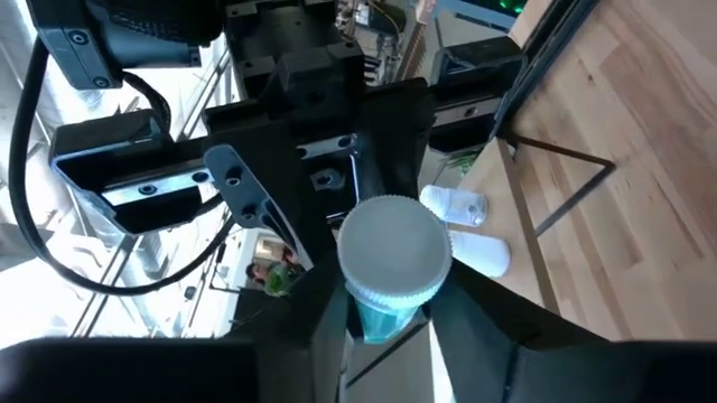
Between the surface at (342, 317) and the surface at (29, 314), the one closer to the camera is the surface at (342, 317).
The surface at (660, 214) lies at roughly 0.34 meters from the camera.
The extra depth of the surface at (652, 36) over the surface at (303, 299) is 0.31 meters.
The z-distance from the camera to the surface at (550, 127) is 0.52 meters.
The vector from the surface at (286, 310) to the surface at (550, 127) has a length of 0.56 meters.
Measured from the camera, the surface at (286, 310) is 0.07 meters away.
As the crow flies, the surface at (29, 314) to the surface at (303, 299) is 3.29 meters.
